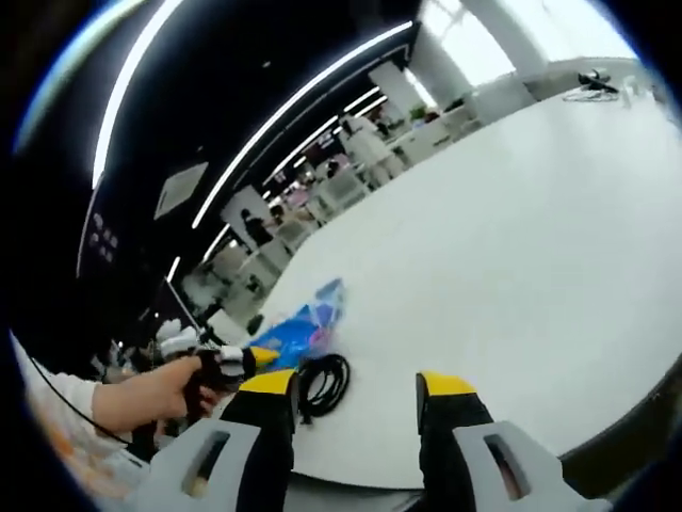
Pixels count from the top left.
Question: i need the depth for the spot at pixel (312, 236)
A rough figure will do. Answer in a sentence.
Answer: The z-distance from the camera to the spot at pixel (312, 236) is 55 inches.

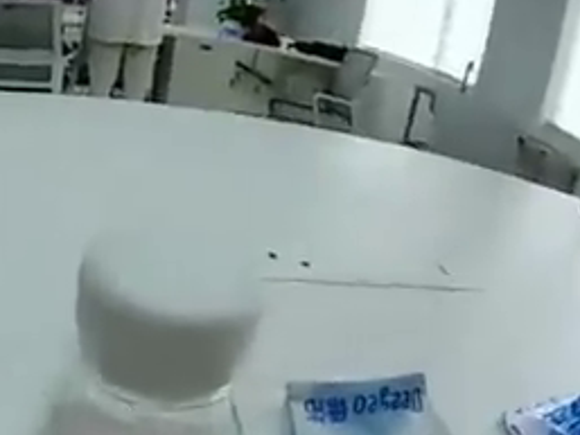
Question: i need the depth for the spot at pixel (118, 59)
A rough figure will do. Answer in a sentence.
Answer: The z-distance from the camera to the spot at pixel (118, 59) is 97 inches.

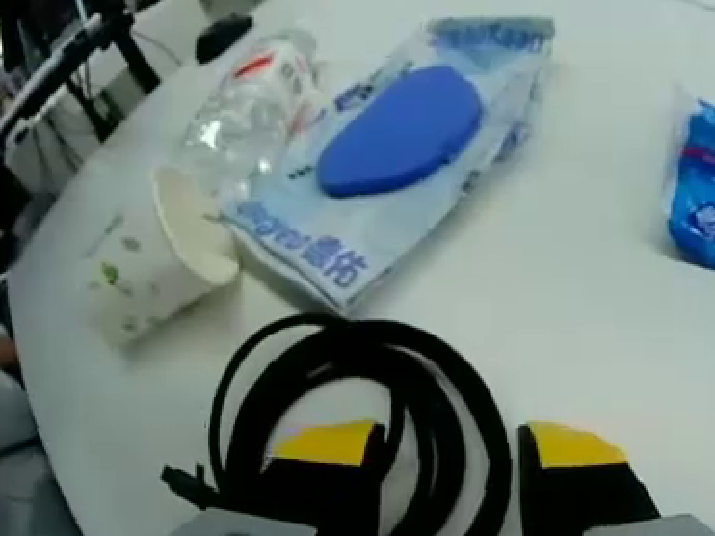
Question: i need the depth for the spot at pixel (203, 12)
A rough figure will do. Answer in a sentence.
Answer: The z-distance from the camera to the spot at pixel (203, 12) is 63 inches.

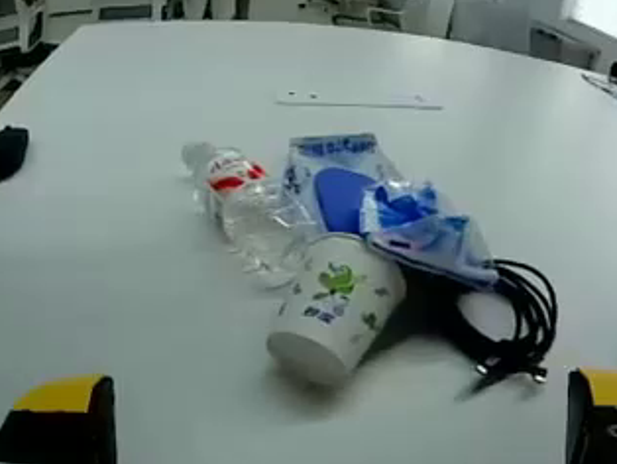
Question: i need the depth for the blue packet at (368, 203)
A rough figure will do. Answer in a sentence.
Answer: The z-distance from the camera to the blue packet at (368, 203) is 14 inches.

